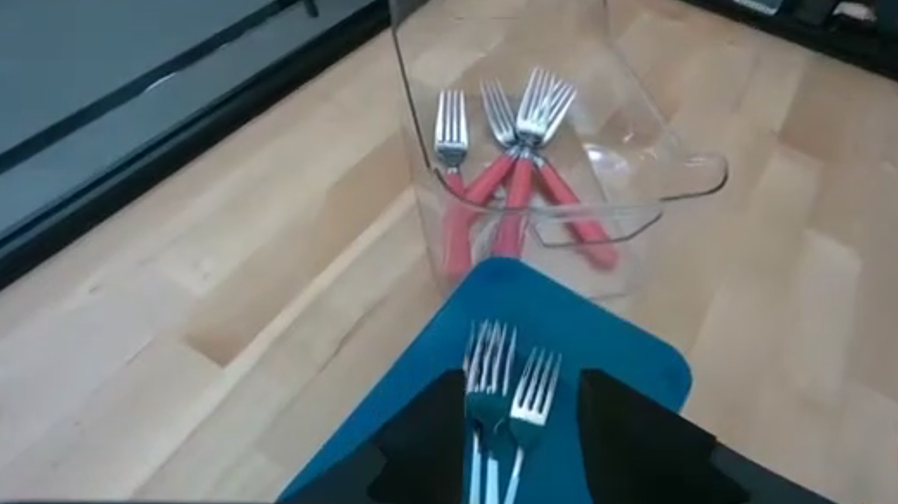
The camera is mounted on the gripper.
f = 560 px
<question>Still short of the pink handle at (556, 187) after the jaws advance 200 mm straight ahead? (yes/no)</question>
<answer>Yes</answer>
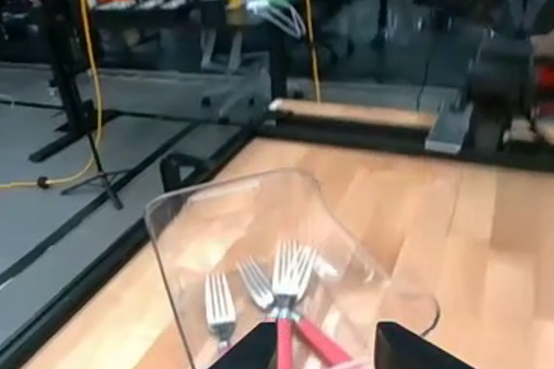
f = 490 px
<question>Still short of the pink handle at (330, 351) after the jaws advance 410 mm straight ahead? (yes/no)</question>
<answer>No</answer>
